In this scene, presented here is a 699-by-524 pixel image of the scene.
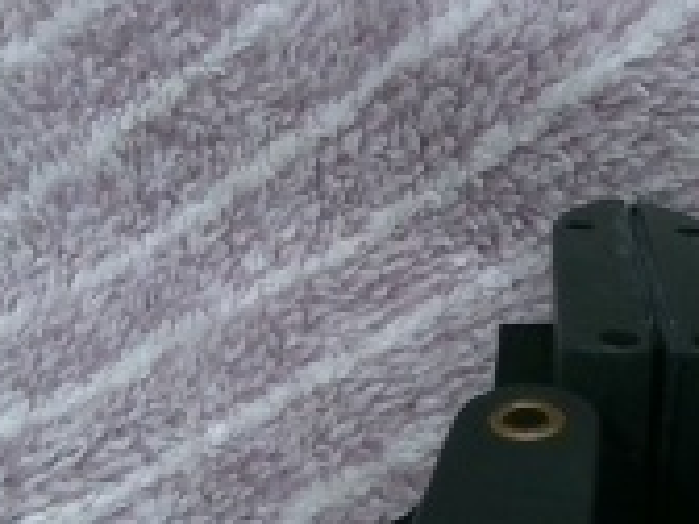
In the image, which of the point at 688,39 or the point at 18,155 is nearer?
the point at 688,39

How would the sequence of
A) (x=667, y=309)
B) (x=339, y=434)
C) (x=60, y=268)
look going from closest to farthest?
(x=667, y=309) → (x=339, y=434) → (x=60, y=268)

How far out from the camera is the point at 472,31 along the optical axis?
4.51 inches

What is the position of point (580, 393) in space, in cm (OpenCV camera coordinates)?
(1.9, 1.1, 7.4)

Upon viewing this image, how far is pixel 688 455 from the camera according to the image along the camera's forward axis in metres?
0.07

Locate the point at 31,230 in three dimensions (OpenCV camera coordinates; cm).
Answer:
(-3.8, -0.4, 12.4)

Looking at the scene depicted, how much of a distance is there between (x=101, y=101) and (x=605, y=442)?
86mm

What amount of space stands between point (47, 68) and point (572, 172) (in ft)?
0.24

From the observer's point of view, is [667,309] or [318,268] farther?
[318,268]

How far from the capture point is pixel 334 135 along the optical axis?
11.9 cm

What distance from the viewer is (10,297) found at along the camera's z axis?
12.1cm

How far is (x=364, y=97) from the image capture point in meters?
0.12

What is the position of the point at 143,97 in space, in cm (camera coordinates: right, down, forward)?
(-2.6, -2.2, 12.7)

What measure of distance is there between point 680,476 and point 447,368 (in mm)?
33

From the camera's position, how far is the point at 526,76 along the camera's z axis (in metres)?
0.11

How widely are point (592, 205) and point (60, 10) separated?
81 mm

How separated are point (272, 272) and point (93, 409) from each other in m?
0.03

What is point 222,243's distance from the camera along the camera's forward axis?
0.12 meters

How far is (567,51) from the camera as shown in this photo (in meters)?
0.11

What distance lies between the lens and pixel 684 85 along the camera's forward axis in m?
0.11

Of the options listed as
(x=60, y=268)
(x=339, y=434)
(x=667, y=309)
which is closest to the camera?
(x=667, y=309)

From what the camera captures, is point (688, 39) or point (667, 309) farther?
point (688, 39)

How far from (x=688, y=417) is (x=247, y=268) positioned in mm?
60
